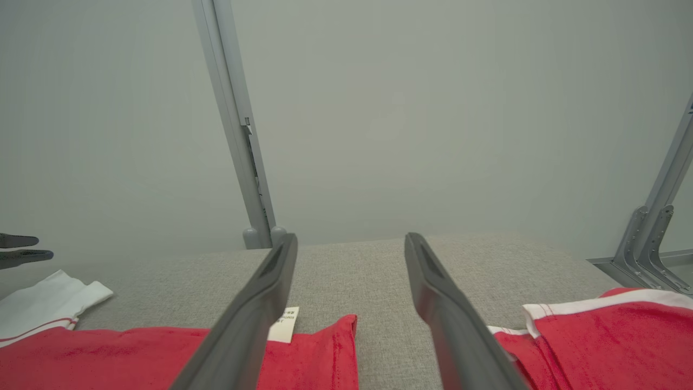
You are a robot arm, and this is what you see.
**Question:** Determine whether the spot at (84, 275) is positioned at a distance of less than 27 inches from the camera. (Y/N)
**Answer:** Y.

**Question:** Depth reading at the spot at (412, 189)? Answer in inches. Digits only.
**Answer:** 26

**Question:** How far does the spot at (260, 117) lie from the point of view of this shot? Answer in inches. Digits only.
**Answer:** 22

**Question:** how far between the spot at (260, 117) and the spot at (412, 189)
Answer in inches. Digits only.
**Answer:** 15

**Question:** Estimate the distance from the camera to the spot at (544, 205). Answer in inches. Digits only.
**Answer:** 27

